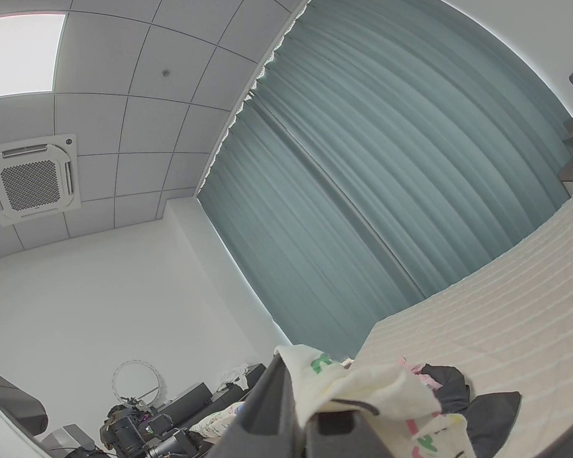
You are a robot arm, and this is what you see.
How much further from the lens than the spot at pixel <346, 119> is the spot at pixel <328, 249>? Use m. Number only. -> 0.34
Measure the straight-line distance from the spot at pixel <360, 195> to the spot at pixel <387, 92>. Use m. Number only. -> 0.82
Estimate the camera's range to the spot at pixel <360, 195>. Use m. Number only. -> 1.66
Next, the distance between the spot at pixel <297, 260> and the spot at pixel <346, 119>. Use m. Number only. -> 1.38
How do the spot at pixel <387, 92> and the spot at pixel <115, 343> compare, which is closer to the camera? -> spot at pixel <387, 92>
